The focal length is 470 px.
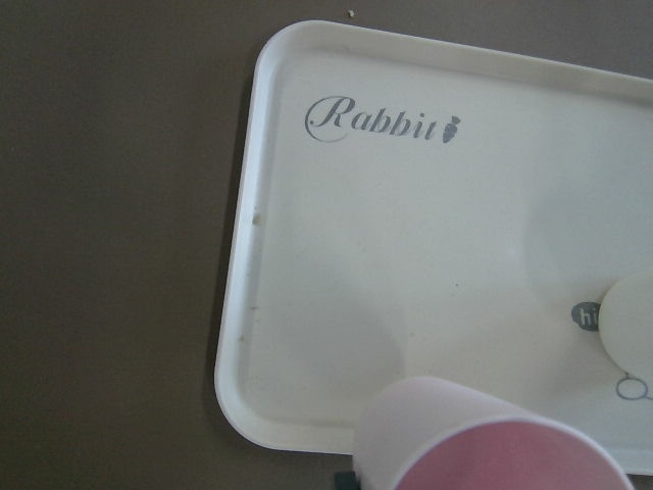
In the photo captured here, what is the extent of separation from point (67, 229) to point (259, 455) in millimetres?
148

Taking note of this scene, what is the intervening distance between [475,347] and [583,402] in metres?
0.068

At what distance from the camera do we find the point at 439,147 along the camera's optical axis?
26.7 centimetres

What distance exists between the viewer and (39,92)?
24.4cm

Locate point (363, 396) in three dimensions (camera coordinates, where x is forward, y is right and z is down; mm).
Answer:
(244, 19, 76)

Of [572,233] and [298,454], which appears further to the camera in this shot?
[572,233]

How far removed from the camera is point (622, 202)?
0.910 ft

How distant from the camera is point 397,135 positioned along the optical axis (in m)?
0.265

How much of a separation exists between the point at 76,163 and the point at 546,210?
0.838 ft

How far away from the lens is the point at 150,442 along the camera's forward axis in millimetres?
229

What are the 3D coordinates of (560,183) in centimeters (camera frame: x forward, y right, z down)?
(27.4, 13.5, -3.7)

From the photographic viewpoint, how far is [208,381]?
0.774ft

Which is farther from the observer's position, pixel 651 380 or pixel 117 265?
pixel 651 380

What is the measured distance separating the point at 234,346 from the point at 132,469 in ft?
0.243

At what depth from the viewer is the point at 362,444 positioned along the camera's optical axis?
20.4 cm

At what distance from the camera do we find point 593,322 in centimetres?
26.5

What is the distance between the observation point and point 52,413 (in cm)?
22.6

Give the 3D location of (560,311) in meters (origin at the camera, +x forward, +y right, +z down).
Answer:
(0.264, 0.130, 0.036)

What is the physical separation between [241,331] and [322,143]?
0.109m

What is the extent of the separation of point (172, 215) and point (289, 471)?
0.141 m

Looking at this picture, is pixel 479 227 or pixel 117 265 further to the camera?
pixel 479 227
